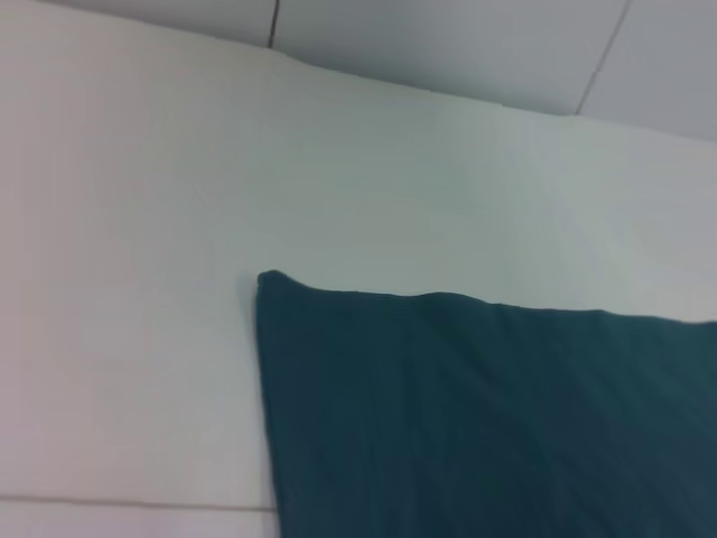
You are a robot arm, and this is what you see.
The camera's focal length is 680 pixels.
Please verify whether the lens is less than 20 cm from the blue shirt at (469, 416). Answer: no
Which of the two, the surface at (18, 285) or the surface at (343, 33), is further from the camera? Answer: the surface at (343, 33)
the worktop at (134, 281) or the surface at (309, 197) nearer to camera Answer: the worktop at (134, 281)
Report the depth value at the surface at (492, 40). Report lengths in cm. Roughly is fine. Answer: ~79 cm
